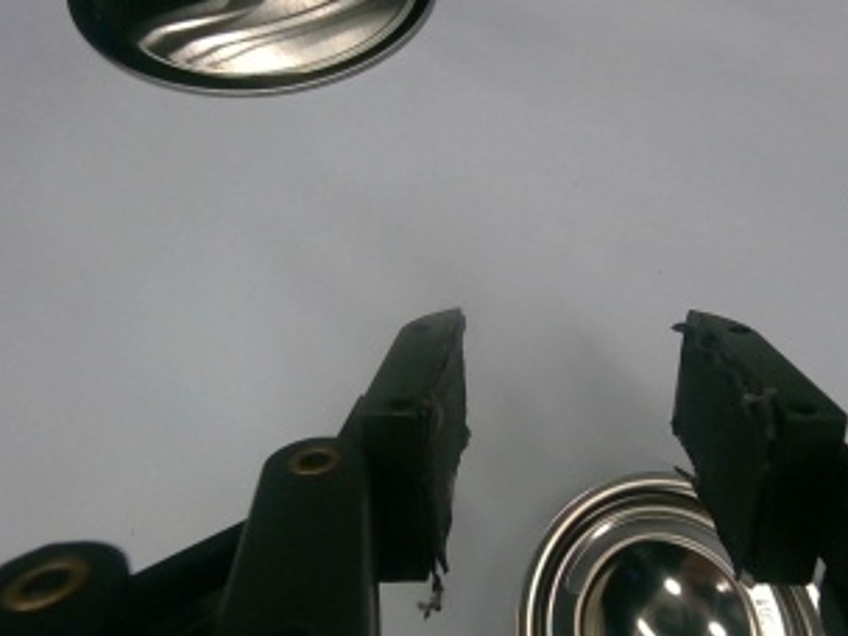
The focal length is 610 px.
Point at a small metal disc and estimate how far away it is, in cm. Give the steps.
Location: (235, 48)
Endpoints: (93, 47), (400, 47)
Span in pixels = 400 − 93 = 307 px
Actual span ≈ 11.4 cm
Distance from the camera = focal length × actual span / span in pixels = 610 × 11.4 / 307 = 22.7 cm
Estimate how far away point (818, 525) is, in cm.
7.6
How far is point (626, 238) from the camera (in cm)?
20.6
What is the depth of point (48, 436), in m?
0.160
